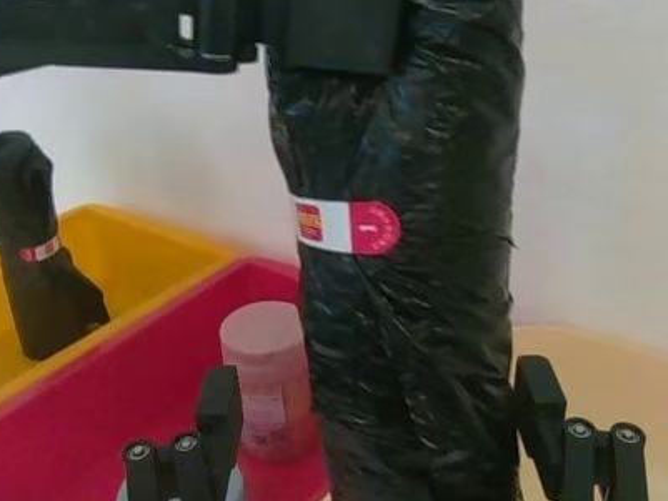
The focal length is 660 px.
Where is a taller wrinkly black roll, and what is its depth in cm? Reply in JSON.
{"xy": [408, 328], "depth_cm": 12.7}
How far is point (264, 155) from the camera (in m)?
0.448
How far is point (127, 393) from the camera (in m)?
0.385
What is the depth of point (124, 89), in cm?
50.2
